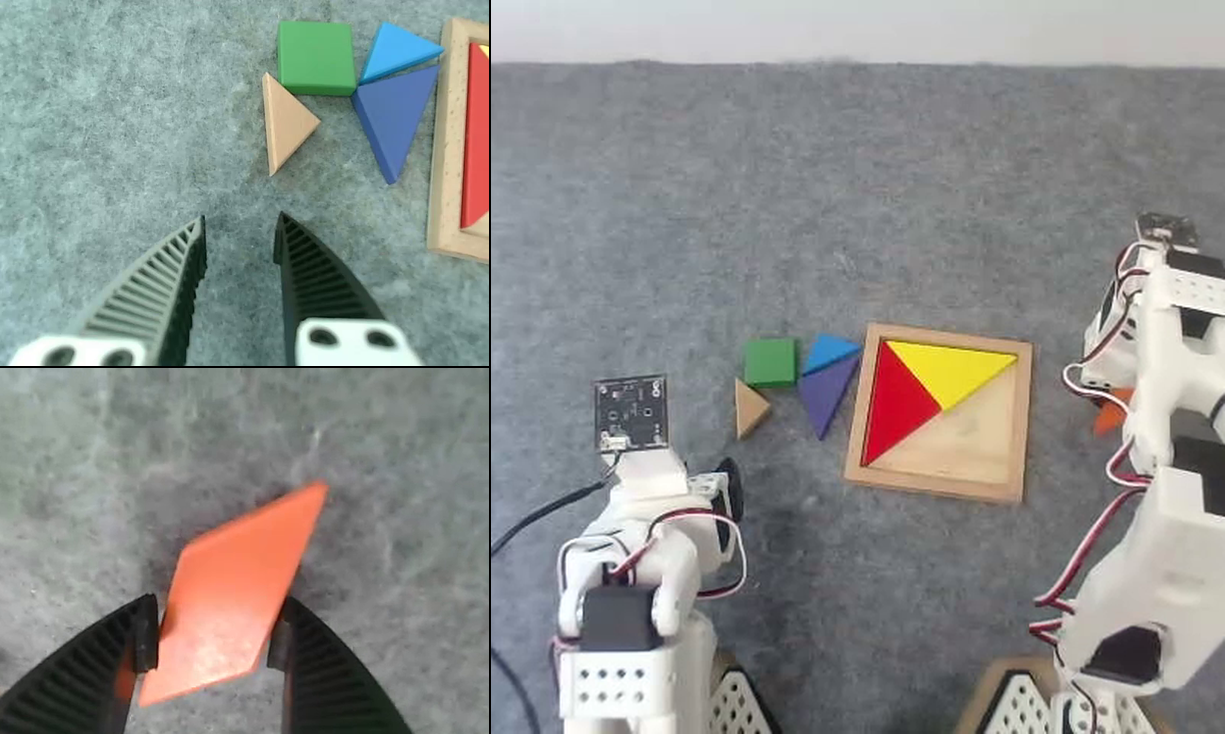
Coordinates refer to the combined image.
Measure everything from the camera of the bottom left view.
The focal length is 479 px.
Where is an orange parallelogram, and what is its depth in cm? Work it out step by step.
Location: (237, 595)
Edge pixels: (175, 572), (278, 613)
Span in the image = sqrt((278 - 175)^2 + (613 - 572)^2) = 111 px
True span: about 2.5 cm
Depth = focal length * true span / span in the image = 479 * 2.5 / 111 = 10.8 cm
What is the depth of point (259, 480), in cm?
10.7
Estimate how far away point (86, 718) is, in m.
0.086
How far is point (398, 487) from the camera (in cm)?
10.6
